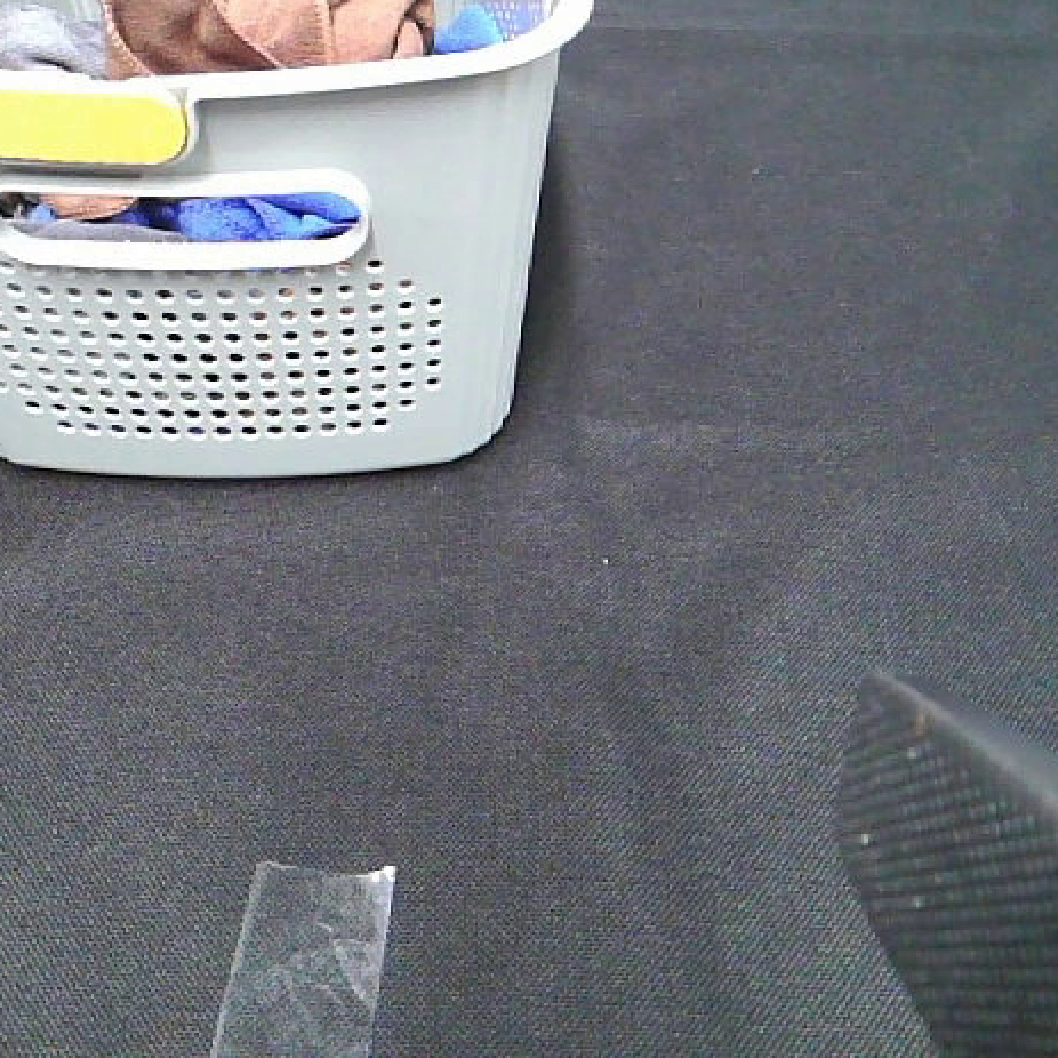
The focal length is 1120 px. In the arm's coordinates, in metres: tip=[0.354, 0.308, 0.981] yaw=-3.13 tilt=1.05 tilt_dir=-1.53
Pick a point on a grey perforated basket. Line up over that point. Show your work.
Grey perforated basket: at (225, 350)
Where the gripper would land: below the image
Error right in the image ≈ -0.067 m
Error up in the image ≈ 0.238 m
Image right, in the arm's axes = (cos(yaw), sin(yaw)) = (cos(-3.13), sin(-3.13)) = (-1.000, -0.012)
Image up, in the arm's axes = (-sin(yaw), cos(yaw)) = (0.012, -1.000)
Move = error right * image right + error up * image up = -0.067 * (-1.000, -0.012) + 0.238 * (0.012, -1.000) = (0.070, -0.237) m
Target = tip + move = (0.354, 0.308) + (0.070, -0.237) = (0.424, 0.071) m
Length of the move = sqrt(0.070^2 + (-0.237)^2) = 0.247 m
Lined up already (within 0.02 m)? 0.247 >= 0.02, so no
